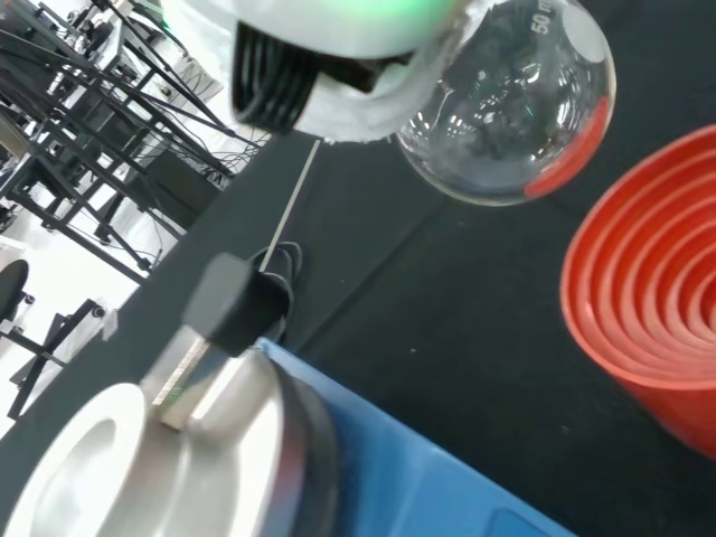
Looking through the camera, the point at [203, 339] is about 0.231 metres away.
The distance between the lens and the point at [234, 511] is 0.211 metres.
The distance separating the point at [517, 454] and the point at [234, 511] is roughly 0.111 metres.
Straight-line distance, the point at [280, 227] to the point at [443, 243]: 0.198 metres.
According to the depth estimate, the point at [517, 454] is 0.262 metres from the camera.
